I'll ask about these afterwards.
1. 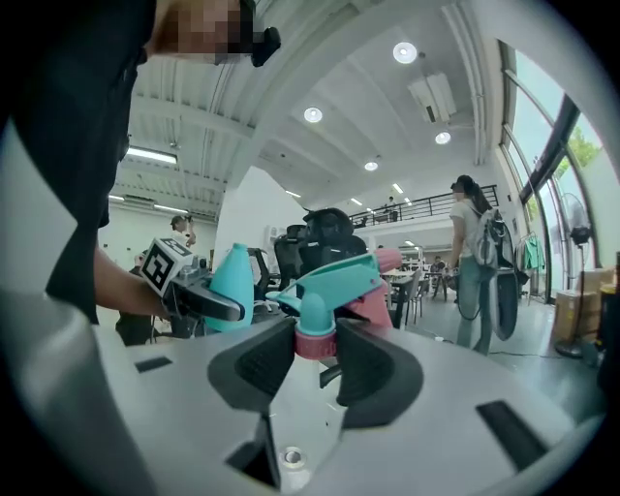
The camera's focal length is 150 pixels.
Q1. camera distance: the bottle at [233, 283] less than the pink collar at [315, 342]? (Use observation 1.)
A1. no

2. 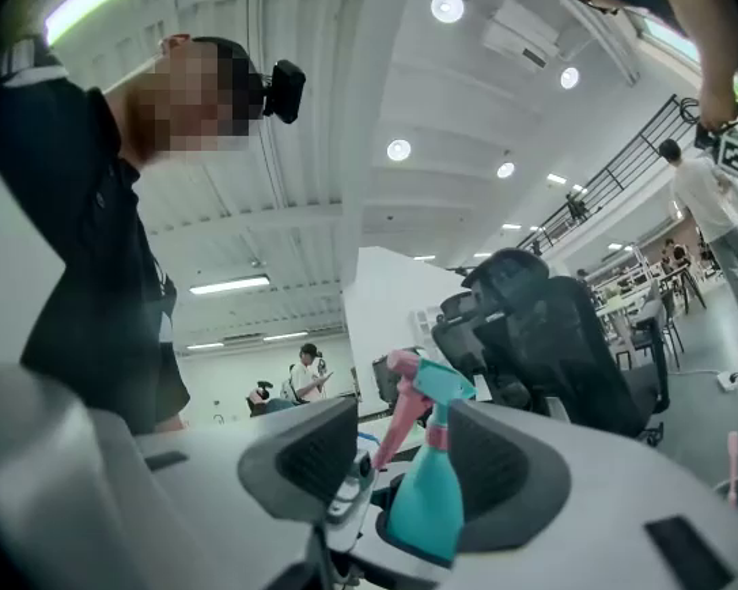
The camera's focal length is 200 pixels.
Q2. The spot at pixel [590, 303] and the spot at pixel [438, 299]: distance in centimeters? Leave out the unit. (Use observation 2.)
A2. 397

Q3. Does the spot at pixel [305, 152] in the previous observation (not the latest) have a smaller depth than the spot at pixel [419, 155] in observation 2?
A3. no

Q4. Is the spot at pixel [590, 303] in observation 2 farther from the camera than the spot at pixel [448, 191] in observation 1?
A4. no

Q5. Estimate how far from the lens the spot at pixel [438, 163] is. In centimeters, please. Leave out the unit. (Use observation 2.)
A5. 421

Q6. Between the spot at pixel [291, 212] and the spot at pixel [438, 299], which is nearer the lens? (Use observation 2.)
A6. spot at pixel [291, 212]

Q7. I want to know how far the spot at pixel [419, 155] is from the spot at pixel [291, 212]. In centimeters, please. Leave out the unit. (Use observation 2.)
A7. 351

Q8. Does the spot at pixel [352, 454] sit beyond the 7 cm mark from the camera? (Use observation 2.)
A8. yes

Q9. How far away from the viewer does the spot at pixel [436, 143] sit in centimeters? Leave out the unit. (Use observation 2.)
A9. 373

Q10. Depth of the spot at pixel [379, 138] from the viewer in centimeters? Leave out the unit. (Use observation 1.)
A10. 395

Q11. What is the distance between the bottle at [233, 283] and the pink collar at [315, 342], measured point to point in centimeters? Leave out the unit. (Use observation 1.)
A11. 16

